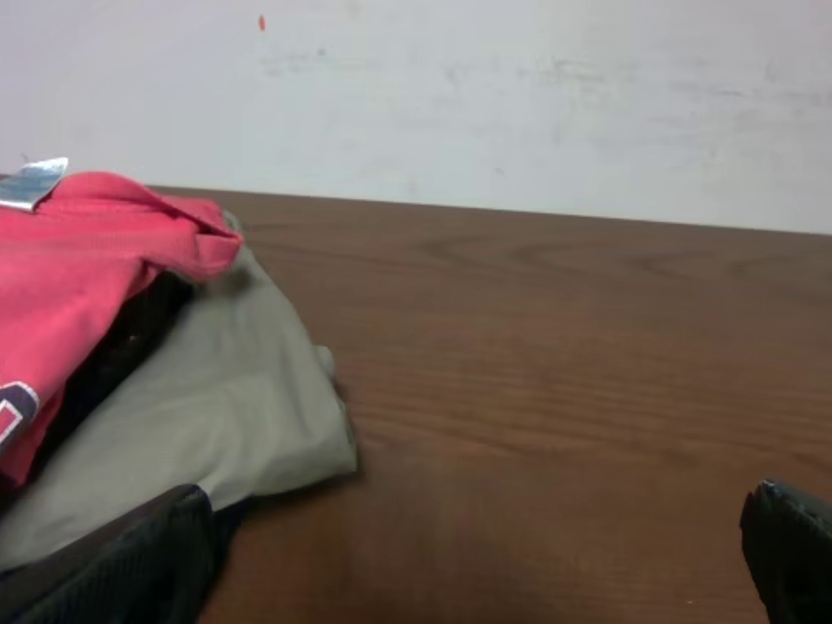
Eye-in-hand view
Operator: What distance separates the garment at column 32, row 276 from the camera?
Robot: The camera sees the garment at column 32, row 276 at a depth of 21.0 centimetres.
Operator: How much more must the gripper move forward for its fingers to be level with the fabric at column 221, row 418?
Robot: The gripper's remaining advance to be level with the fabric at column 221, row 418 is 11.8 centimetres.
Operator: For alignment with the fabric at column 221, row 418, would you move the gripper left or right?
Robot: To line up with the fabric at column 221, row 418, the gripper must shift left.
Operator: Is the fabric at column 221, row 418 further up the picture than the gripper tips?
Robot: Yes.
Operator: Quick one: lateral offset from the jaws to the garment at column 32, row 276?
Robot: The left/right gap between the gripper fingers and the garment at column 32, row 276 measures 16.9 centimetres left.
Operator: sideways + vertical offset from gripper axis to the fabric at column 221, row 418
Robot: The alignment correction needed for the fabric at column 221, row 418 in the tool frame is 10.7 centimetres left and 6.9 centimetres down.
